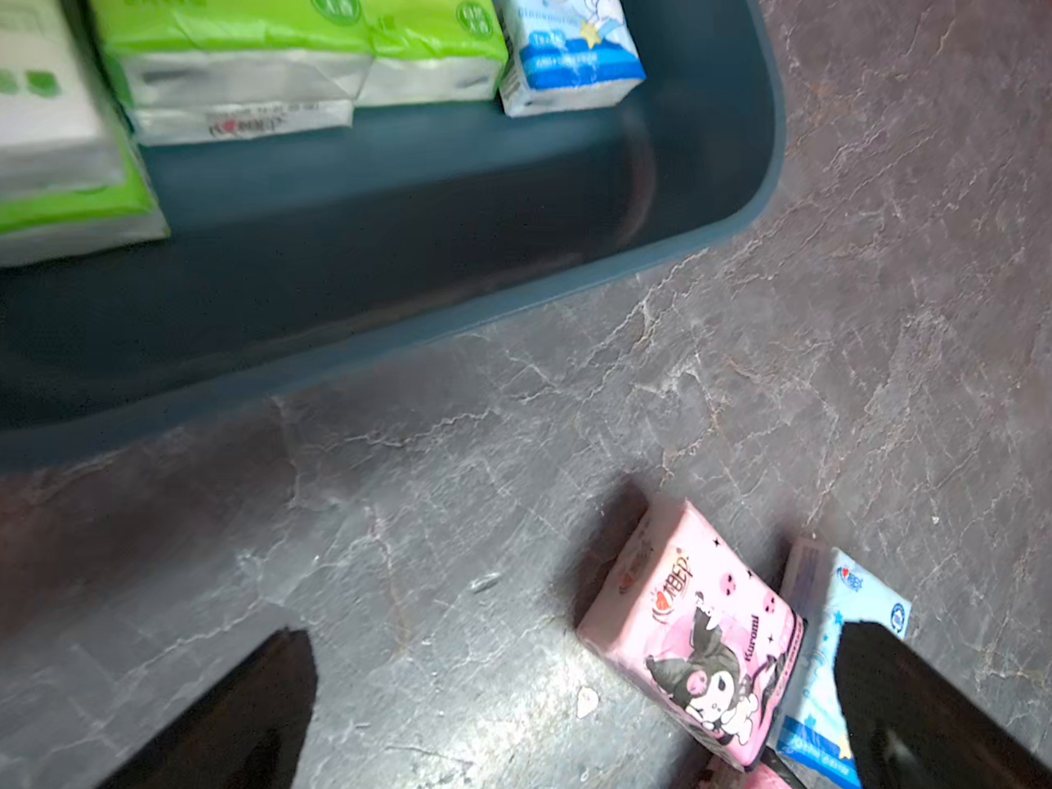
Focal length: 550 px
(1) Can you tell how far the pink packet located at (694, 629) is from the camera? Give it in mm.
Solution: It's 182 millimetres away.
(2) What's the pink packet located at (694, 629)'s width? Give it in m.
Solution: 0.052 metres, roughly.
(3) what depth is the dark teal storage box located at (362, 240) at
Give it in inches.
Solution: 6.8 inches or so.
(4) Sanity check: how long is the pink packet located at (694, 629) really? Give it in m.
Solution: It comes to about 0.073 metres.
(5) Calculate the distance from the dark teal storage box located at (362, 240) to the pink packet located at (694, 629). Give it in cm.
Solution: 15.9 centimetres
